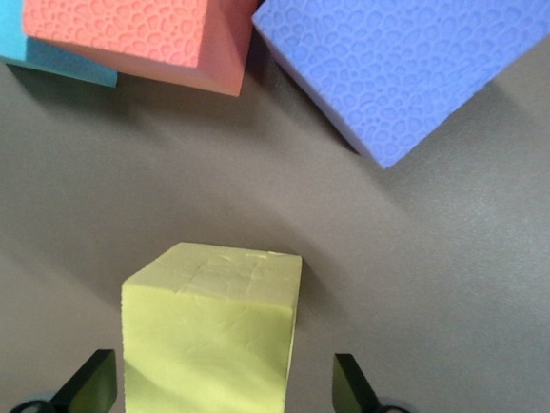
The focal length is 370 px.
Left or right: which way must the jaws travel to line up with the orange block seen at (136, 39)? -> Left.
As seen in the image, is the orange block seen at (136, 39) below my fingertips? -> No.
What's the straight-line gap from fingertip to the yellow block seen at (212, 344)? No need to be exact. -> 5 centimeters.
